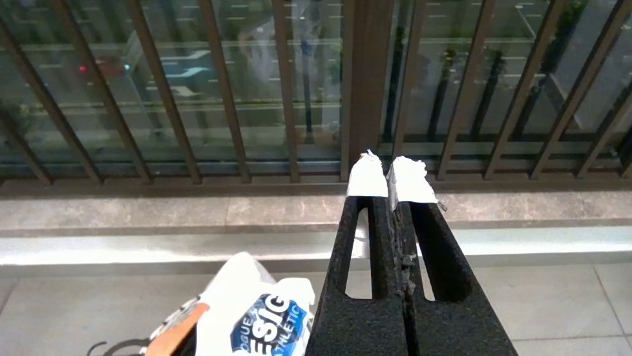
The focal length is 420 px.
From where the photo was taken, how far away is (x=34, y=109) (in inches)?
39.49

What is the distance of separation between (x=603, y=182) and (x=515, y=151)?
0.274 meters

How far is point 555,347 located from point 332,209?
74.3cm

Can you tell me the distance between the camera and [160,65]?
0.892m

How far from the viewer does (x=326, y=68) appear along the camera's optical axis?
91.1 cm

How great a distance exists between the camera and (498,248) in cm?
122.2

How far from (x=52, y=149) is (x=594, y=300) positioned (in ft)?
5.158

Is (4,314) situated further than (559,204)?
Yes

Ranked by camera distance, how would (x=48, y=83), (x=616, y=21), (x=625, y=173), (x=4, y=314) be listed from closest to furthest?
1. (x=616, y=21)
2. (x=48, y=83)
3. (x=625, y=173)
4. (x=4, y=314)

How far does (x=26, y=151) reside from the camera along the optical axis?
42.23 inches

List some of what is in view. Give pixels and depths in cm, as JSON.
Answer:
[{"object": "road", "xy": [242, 19], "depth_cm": 82.2}]

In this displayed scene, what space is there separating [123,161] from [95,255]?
0.340m

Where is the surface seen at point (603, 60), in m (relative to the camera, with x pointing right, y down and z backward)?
(0.596, -0.244, -0.820)

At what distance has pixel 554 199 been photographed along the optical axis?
110.2 cm

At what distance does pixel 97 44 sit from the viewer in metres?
0.868

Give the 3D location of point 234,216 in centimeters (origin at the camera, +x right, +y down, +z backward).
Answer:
(-21.2, 10.0, -113.6)

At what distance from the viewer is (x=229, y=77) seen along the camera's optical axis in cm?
92.2

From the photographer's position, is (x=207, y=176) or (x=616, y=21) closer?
(x=616, y=21)
